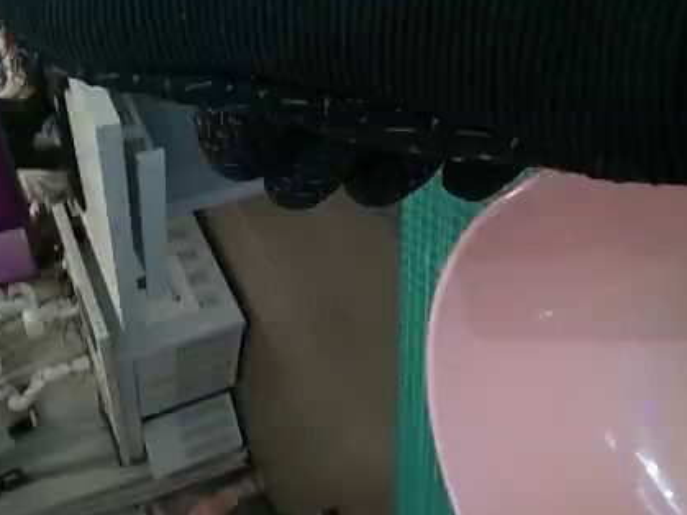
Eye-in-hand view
I want to know how far the spot at 532,350 is from the camera. 219 mm
The spot at 520,474 — depth? 227 mm
Please estimate how far the bowl seen at 632,435 lies from the spot at 614,348. 36 mm
Give me the depth of the bowl seen at 632,435. 231 mm
What is the distance between the camera and the spot at 412,268? 487 mm
How far into the scene is the spot at 614,348, counting from the camera? 219 mm
